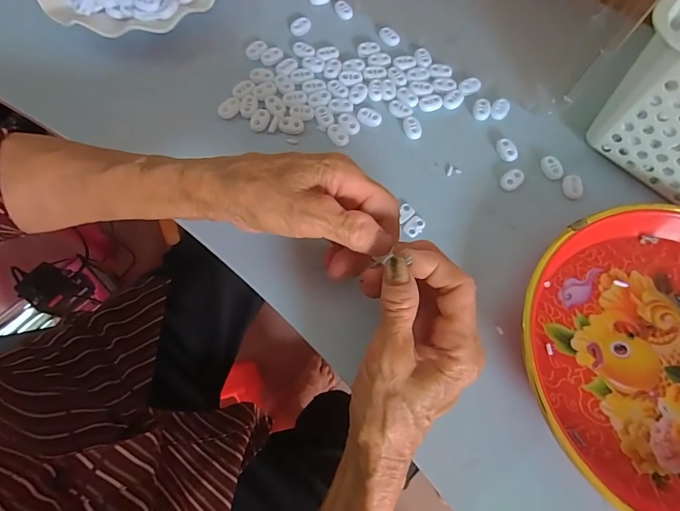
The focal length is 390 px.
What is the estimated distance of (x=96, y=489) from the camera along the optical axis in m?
0.269

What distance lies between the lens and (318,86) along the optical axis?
1.175 feet

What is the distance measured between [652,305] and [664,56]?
6.74 inches

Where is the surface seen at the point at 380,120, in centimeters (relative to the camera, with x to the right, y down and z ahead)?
(3.6, -12.2, 35.1)

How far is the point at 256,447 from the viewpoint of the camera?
0.432 metres

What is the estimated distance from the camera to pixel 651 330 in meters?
0.283

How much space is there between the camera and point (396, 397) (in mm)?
207

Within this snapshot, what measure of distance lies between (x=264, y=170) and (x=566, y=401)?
0.252 metres

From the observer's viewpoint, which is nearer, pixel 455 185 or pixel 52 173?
pixel 52 173

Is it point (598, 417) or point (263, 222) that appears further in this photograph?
point (598, 417)

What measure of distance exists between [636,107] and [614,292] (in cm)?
13.7

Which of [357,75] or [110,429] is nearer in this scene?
[110,429]

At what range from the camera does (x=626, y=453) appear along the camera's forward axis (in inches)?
10.04

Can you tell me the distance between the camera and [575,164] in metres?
0.337

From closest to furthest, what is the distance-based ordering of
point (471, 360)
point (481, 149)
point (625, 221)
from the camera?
point (471, 360) < point (625, 221) < point (481, 149)

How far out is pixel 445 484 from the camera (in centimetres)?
25.4

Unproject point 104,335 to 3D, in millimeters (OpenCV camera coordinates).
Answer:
(-255, 86, 421)

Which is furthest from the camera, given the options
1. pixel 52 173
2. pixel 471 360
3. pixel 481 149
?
pixel 481 149

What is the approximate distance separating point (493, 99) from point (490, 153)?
57 mm

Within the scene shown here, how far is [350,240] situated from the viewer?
0.230m

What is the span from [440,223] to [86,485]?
31.9 centimetres

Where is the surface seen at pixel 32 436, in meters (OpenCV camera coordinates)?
(-0.220, 0.129, 0.278)

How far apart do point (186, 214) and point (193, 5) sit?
24.6 centimetres
